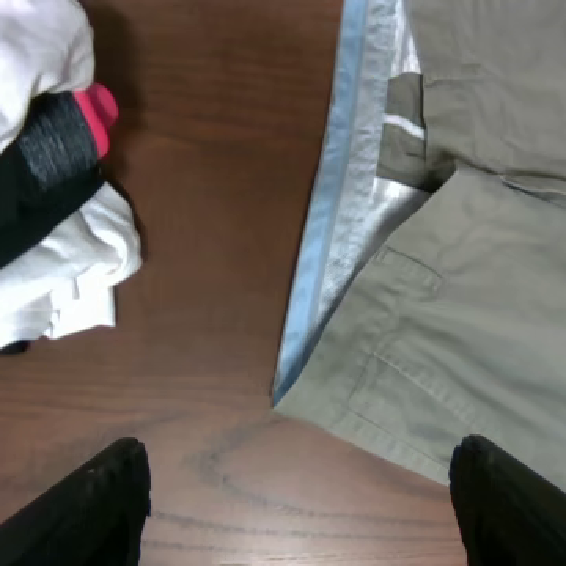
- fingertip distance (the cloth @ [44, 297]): 26 cm
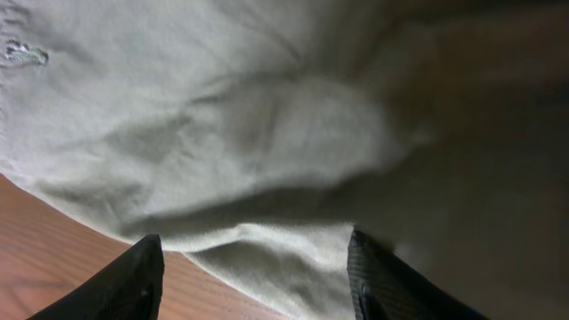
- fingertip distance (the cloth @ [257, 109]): 5 cm
